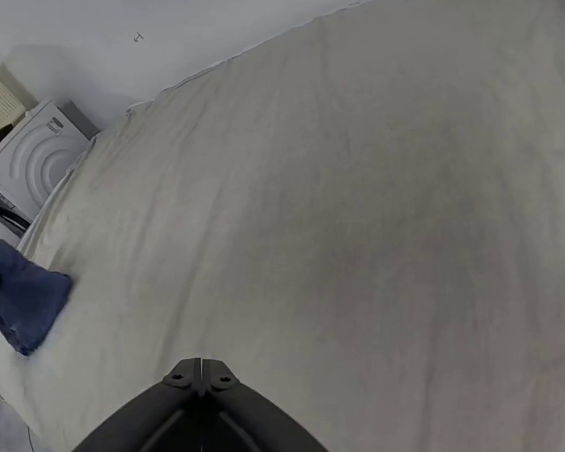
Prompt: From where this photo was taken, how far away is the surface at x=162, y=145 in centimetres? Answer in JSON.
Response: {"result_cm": 63.9}

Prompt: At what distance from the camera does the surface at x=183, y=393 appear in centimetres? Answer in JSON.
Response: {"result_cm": 8.0}

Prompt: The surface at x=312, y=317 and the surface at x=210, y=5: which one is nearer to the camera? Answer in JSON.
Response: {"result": "surface at x=312, y=317"}

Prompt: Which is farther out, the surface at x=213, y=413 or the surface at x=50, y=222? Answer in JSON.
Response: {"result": "surface at x=50, y=222"}

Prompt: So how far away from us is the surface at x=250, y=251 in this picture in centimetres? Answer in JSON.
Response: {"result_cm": 31.4}

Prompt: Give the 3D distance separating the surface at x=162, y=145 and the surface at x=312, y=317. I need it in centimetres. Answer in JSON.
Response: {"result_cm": 55.8}

